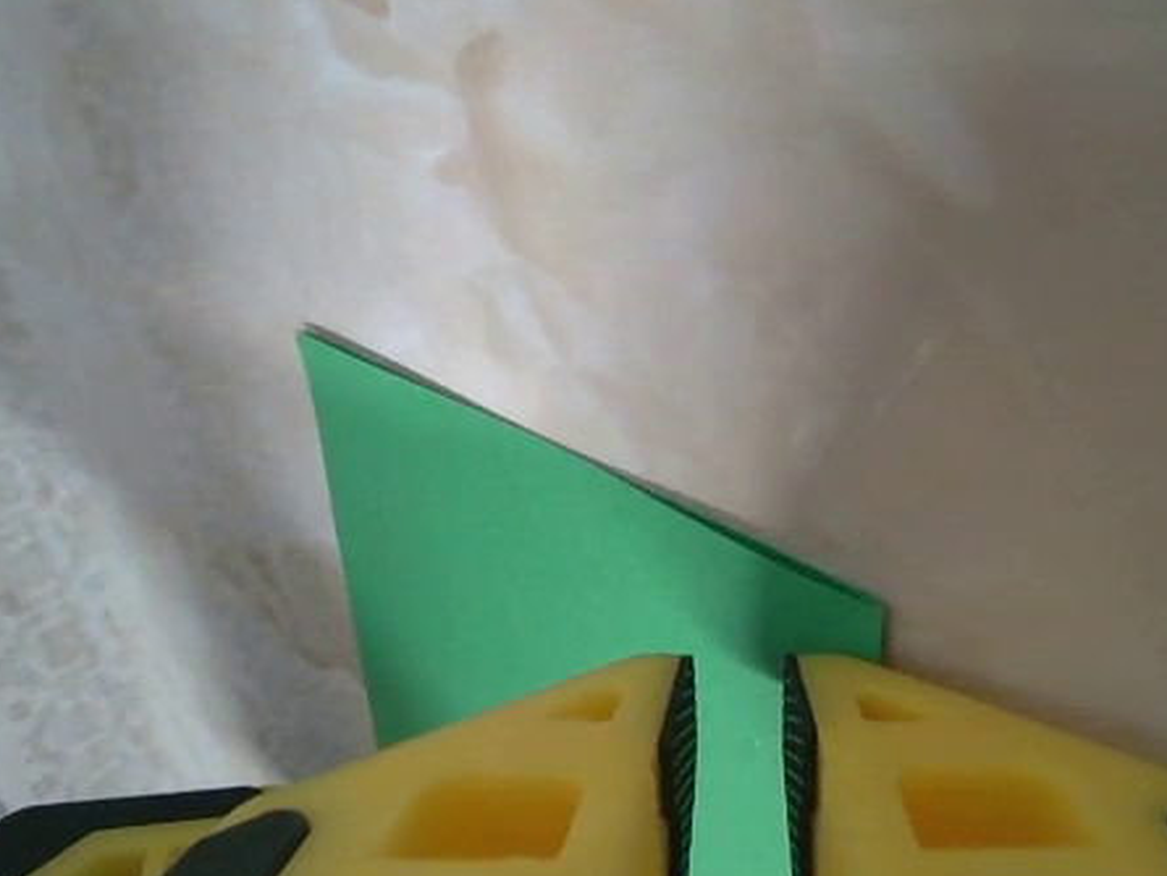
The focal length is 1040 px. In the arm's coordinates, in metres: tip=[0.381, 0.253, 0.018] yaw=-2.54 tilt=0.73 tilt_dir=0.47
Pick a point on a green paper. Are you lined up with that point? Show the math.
Green paper: pixel (510, 565)
Where the gripper would land if lowered vertically: (786, 666)
Gap right in the image ≈ -0.043 m
Gap up in the image ≈ -0.007 m (measured parallel to the ground, though from here the point appears above the landing spot)
Image right, in the arm's axes = (cos(yaw), sin(yaw)) = (cos(-2.54), sin(-2.54)) = (-0.824, -0.566)
Image up, in the arm's axes = (-sin(yaw), cos(yaw)) = (0.566, -0.824)
Move = gap right × image right + gap up × image up = -0.043 × (-0.824, -0.566) + (-0.007) × (0.566, -0.824) = (0.031, 0.030) m
Target = tip + move = (0.381, 0.253) + (0.031, 0.030) = (0.412, 0.283) m
Distance to move = √(0.031² + 0.030²) = 0.043 m
Lined up (within 0.02 m)? 0.043 ≥ 0.02, so no
